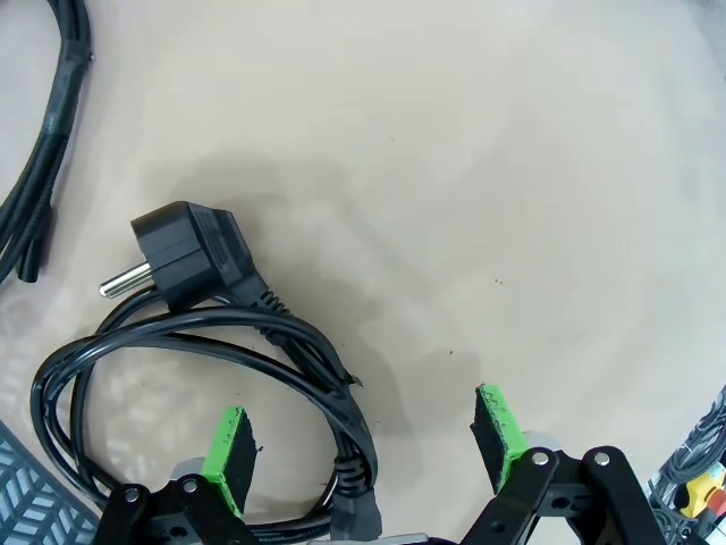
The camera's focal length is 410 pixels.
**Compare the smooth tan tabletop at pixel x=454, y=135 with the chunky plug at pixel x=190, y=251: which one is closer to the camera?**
It looks like the chunky plug is nearer.

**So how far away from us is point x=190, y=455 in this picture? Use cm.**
Depth: 17.4 cm.

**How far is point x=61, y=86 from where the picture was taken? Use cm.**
Around 11.2 cm.

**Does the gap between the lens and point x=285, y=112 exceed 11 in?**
no

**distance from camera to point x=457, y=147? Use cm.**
Roughly 15.9 cm.

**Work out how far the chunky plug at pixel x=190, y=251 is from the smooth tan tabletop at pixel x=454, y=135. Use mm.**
Best guess: 111 mm.

